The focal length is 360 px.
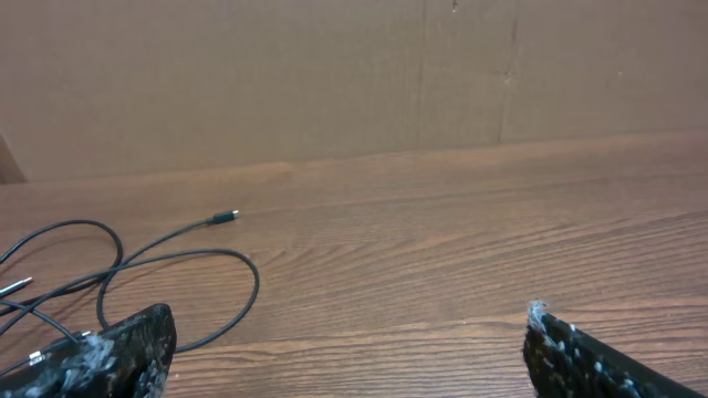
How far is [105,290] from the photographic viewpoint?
359mm

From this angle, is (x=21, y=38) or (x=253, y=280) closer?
(x=253, y=280)

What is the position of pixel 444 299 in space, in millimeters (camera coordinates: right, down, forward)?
(81, 90, 327)

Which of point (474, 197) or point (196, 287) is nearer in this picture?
point (196, 287)

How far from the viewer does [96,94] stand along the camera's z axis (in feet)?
1.794

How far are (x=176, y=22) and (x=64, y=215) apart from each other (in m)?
0.313

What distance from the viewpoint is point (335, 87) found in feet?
1.877

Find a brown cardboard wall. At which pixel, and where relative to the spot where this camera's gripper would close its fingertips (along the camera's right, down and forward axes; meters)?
[331, 76], offset (-0.037, -0.227, 0.469)

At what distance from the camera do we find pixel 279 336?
299mm

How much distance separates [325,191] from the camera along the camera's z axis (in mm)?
517

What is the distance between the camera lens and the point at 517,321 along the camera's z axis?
0.300 metres

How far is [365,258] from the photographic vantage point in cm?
38.3

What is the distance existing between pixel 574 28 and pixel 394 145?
0.335 meters

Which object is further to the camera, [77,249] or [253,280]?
[77,249]

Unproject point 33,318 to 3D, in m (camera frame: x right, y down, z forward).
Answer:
(-0.299, 0.111, 0.330)

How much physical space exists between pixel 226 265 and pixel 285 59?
1.082ft

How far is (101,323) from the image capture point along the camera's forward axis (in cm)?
32.0

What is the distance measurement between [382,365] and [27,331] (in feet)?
1.042
